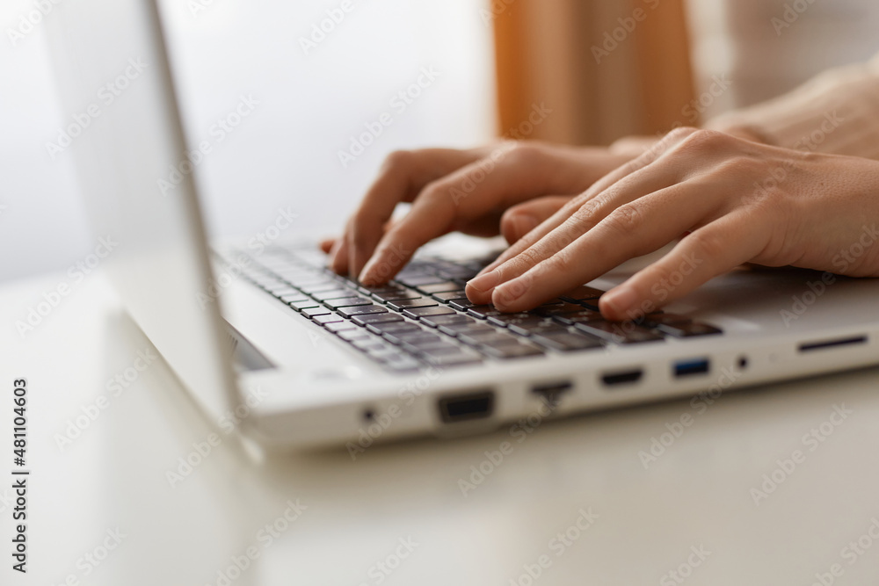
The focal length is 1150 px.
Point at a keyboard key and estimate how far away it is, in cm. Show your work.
Pixel: (618, 331)
Endpoints: (574, 326), (662, 338)
Apparent size = √((662 - 574)² + (338 - 326)²) = 89 px
Real size ≈ 3.2 cm
Depth = focal length × real size / apparent size = 1150 × 3.2 / 89 = 41.3 cm
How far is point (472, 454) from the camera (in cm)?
37.9
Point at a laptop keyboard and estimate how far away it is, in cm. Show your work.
Pixel: (446, 314)
Endpoints: (224, 262), (720, 332)
Apparent size = √((720 - 224)² + (332 - 262)²) = 501 px
Real size ≈ 20.2 cm
Depth = focal length × real size / apparent size = 1150 × 20.2 / 501 = 46.4 cm
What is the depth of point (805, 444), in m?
0.376
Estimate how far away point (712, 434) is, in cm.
38.5
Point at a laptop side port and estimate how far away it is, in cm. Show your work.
Pixel: (831, 343)
Endpoints: (799, 348), (866, 338)
Apparent size = √((866 - 799)² + (348 - 338)²) = 68 px
Real size ≈ 2.4 cm
Depth = focal length × real size / apparent size = 1150 × 2.4 / 68 = 40.6 cm
